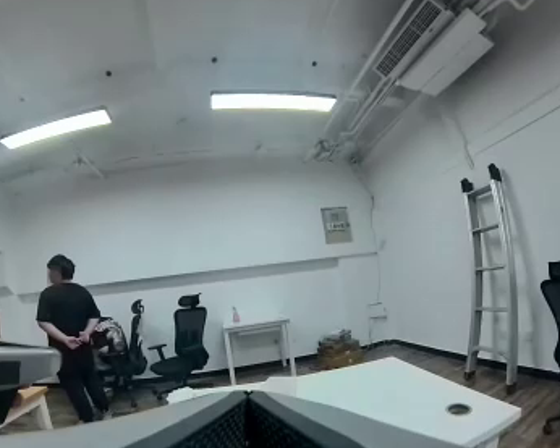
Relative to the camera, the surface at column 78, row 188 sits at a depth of 276cm.
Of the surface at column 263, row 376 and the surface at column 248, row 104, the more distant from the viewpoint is the surface at column 263, row 376.
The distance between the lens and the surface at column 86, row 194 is 277cm.
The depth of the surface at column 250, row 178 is 334cm.
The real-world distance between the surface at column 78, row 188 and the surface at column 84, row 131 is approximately 91cm.
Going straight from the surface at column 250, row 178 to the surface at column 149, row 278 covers 187cm.
